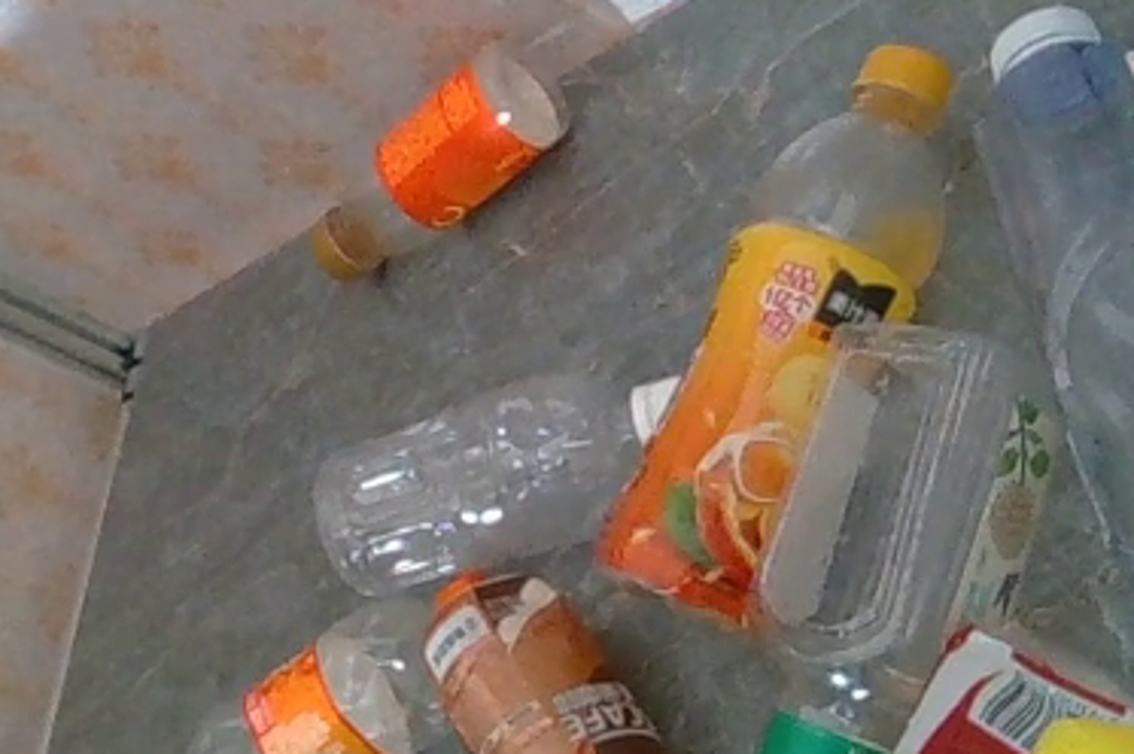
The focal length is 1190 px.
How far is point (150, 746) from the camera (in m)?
0.638
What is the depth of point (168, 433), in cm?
78.3
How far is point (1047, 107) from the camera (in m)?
0.350
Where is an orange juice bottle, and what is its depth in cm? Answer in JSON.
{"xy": [834, 247], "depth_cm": 37.4}
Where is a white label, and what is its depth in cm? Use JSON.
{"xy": [463, 627], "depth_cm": 41.1}
